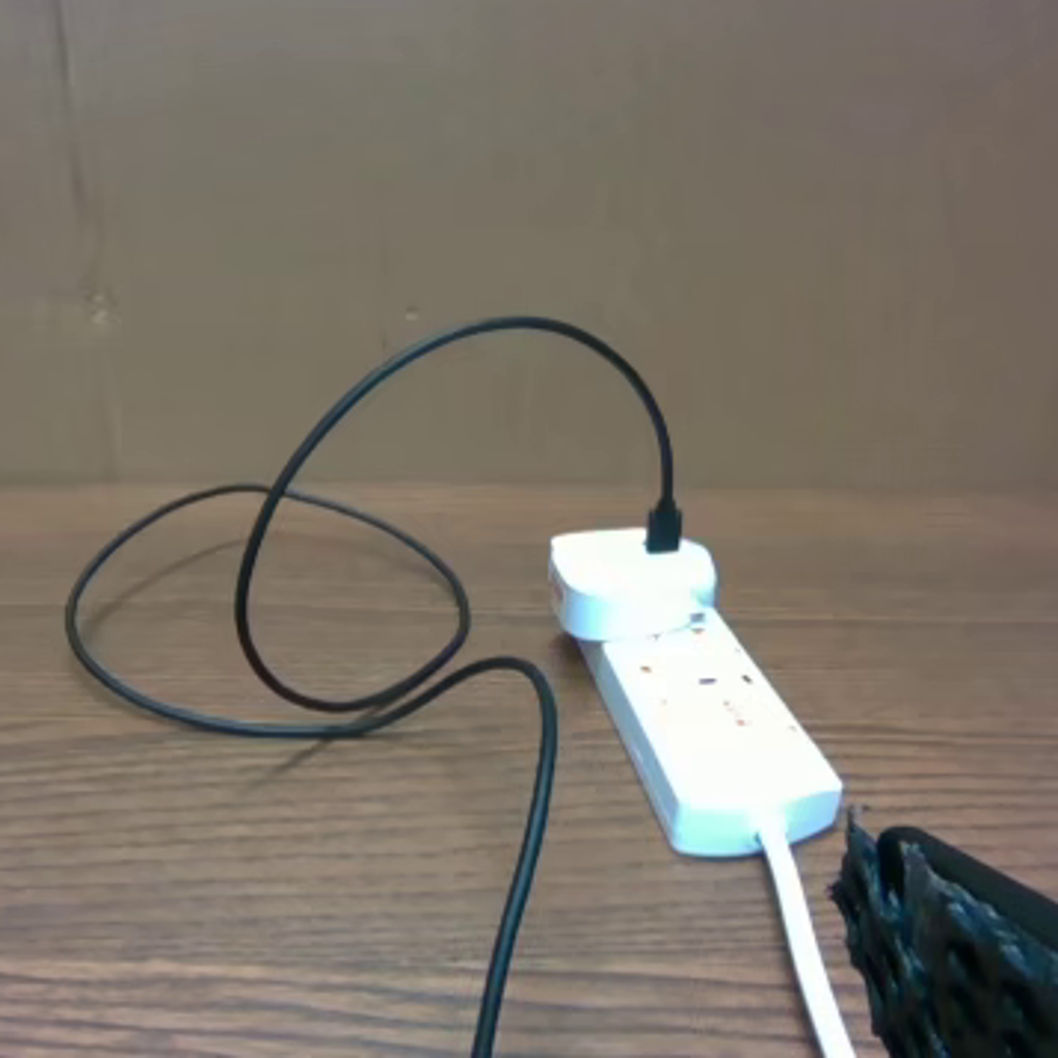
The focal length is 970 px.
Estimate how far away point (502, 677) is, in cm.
43.6
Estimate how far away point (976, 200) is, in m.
0.550
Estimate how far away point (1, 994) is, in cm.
28.7
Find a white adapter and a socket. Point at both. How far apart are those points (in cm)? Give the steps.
White adapter: at (635, 576), depth ≈ 41.5 cm
Socket: at (703, 703), depth ≈ 37.9 cm
Gap in the image plane ≈ 5.2 cm
Depth gap = 41.5 - 37.9 = 3.6 cm
Straight-line distance = sqrt(gap in the image plane^2 + depth gap^2) = sqrt(5.2^2 + 3.6^2) = 6.3 cm
